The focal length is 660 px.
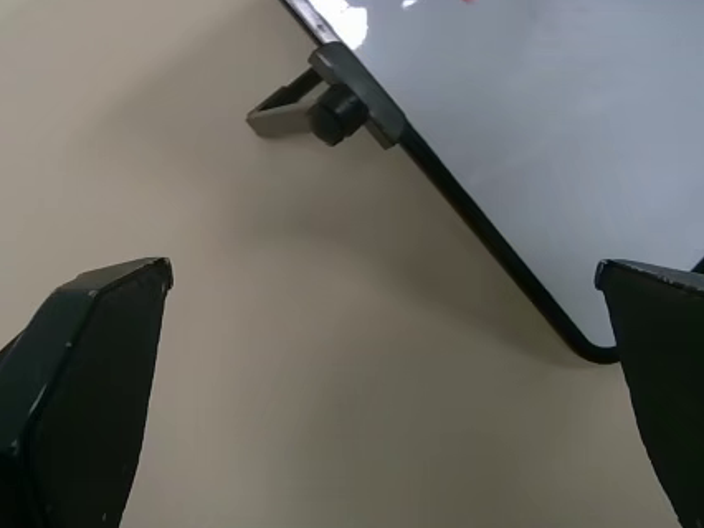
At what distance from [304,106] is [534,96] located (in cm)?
6.5

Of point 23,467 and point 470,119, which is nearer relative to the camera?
point 23,467

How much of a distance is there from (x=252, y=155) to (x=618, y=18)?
0.439 feet

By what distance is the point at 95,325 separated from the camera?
0.239ft

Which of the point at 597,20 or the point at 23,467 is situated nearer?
the point at 23,467

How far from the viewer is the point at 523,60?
0.584 feet

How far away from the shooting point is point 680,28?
18.7 cm

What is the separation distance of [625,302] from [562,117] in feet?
0.308

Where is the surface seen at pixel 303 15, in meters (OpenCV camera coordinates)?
(-0.013, -0.065, 0.167)

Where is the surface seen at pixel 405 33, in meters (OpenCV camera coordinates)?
(0.014, -0.062, 0.172)

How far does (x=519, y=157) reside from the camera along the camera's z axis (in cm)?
17.9

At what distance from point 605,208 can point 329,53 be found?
0.288 feet

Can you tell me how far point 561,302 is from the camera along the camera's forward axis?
0.180 meters

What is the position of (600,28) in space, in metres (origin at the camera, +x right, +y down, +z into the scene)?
(0.070, -0.067, 0.182)

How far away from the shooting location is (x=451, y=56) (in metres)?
0.174

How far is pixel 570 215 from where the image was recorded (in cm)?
18.1

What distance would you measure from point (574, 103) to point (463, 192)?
0.041m

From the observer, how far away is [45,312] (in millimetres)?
73

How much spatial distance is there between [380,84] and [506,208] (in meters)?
0.048

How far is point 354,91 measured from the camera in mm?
166
